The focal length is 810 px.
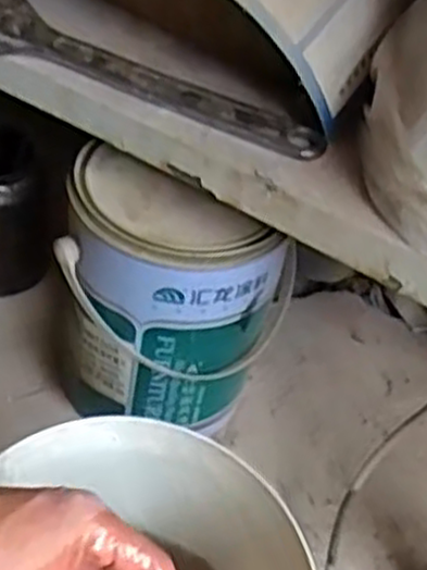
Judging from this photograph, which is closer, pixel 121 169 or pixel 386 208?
pixel 386 208

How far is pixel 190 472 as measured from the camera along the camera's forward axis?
482 millimetres

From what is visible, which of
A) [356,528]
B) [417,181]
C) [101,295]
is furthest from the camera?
[356,528]

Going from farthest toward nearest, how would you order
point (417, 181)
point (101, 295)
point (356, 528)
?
point (356, 528), point (101, 295), point (417, 181)

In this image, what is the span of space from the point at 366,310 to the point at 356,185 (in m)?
0.318

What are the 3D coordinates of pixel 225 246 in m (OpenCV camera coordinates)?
(0.007, -0.026, 0.543)

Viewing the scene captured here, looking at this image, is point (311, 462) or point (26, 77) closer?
point (26, 77)

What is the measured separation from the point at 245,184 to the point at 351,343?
320 mm

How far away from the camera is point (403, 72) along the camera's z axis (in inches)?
18.15

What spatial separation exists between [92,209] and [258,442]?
0.260 metres

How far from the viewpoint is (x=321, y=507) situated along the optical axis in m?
0.649

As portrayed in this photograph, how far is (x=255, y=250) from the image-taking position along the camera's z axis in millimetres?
540

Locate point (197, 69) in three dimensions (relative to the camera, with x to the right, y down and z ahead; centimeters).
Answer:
(-1.2, -15.1, 56.6)

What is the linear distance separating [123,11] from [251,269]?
21.6 cm

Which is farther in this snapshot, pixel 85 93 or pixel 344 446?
pixel 344 446

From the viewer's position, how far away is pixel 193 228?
55.0 centimetres

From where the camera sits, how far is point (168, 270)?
1.730 ft

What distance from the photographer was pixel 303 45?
46.9 centimetres

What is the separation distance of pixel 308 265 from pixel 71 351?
0.860 ft

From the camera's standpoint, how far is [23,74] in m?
0.543

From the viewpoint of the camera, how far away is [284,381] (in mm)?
731

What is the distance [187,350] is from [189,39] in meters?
0.220

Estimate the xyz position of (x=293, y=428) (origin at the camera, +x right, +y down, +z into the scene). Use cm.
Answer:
(6.8, 12.3, 70.3)
